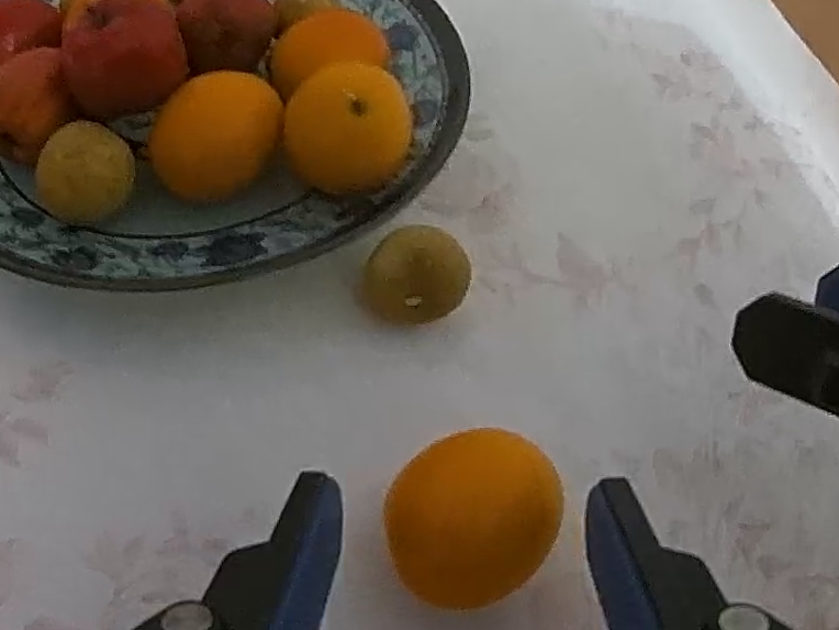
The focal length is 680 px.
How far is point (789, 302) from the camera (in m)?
0.124
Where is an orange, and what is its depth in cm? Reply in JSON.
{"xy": [471, 512], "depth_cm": 11.9}
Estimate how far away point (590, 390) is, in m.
0.176
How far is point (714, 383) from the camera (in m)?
0.188
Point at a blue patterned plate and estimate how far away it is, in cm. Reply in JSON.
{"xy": [159, 245], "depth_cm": 15.5}
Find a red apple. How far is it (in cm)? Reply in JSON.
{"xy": [13, 22], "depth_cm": 15.1}
